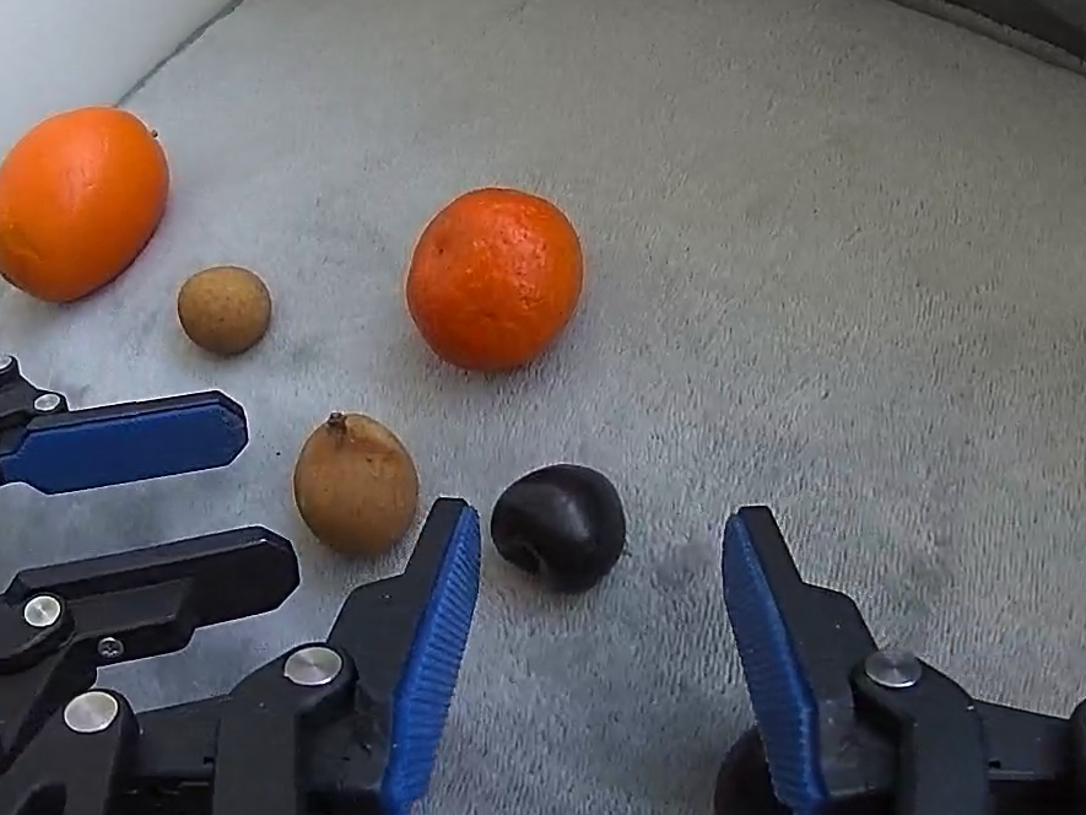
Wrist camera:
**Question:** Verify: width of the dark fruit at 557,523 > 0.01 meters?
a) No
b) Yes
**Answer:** b

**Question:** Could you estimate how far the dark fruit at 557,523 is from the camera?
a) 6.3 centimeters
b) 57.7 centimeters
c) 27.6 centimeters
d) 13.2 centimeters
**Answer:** d

